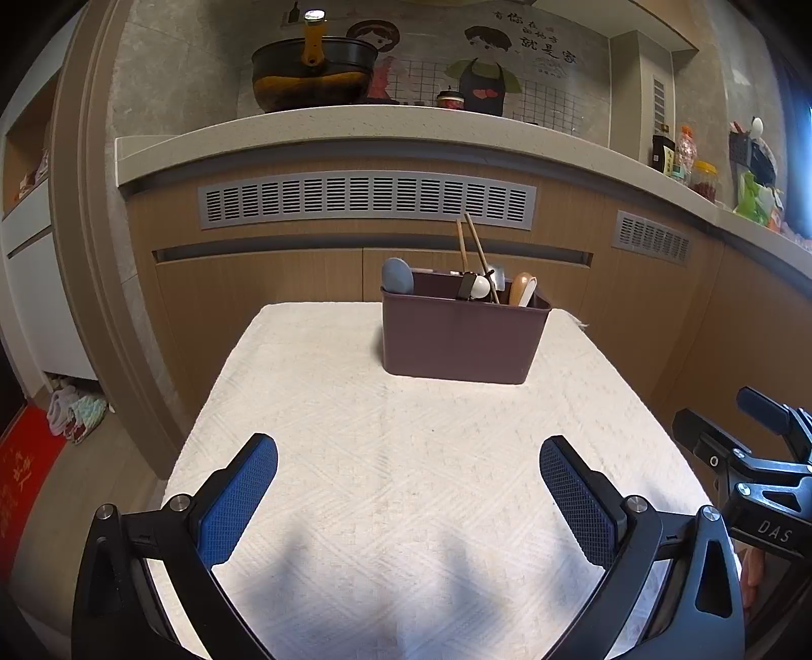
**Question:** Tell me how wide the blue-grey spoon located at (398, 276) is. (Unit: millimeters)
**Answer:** About 32 millimeters.

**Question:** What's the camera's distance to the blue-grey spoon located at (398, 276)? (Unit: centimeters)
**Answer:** About 30.5 centimeters.

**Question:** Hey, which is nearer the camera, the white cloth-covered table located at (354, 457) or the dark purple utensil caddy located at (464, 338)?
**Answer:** The white cloth-covered table.

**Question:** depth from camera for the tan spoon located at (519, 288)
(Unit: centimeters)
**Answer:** About 36.5 centimeters.

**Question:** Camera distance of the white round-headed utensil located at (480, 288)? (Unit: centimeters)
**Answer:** About 30.1 centimeters.

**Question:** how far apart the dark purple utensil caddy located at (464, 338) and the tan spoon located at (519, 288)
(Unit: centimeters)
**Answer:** About 10.2 centimeters.

